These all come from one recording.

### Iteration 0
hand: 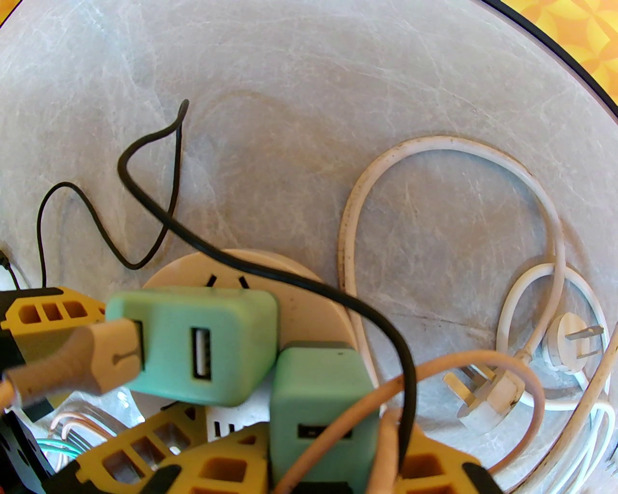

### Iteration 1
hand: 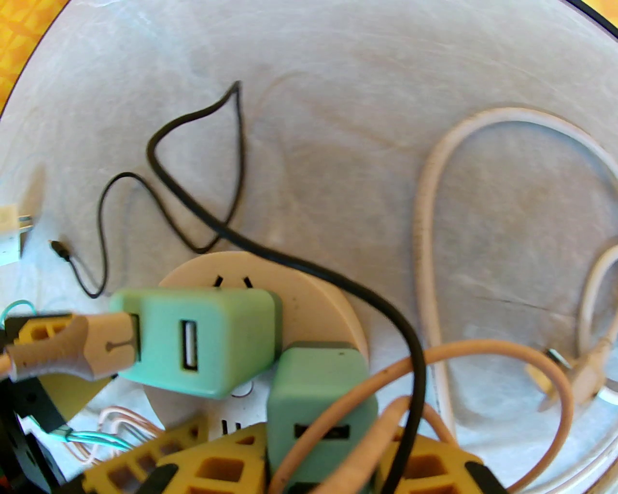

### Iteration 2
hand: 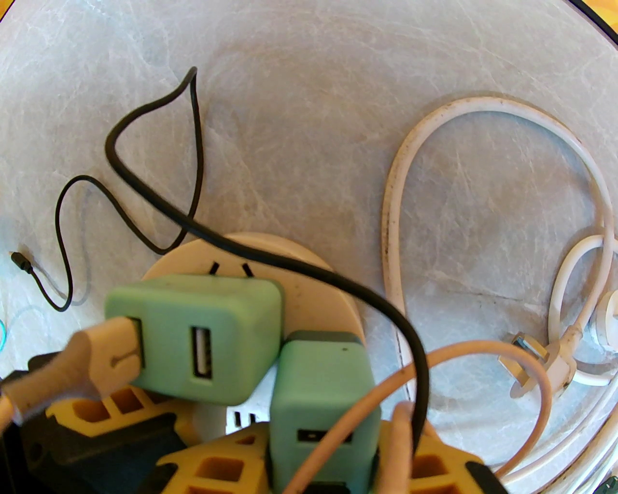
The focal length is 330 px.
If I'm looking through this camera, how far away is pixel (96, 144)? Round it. That's 14 cm.
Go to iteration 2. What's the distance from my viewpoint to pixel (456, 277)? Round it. About 13 cm from the camera.
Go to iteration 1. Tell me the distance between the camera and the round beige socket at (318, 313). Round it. 11 cm from the camera.
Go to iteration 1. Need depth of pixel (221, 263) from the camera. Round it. About 11 cm from the camera.
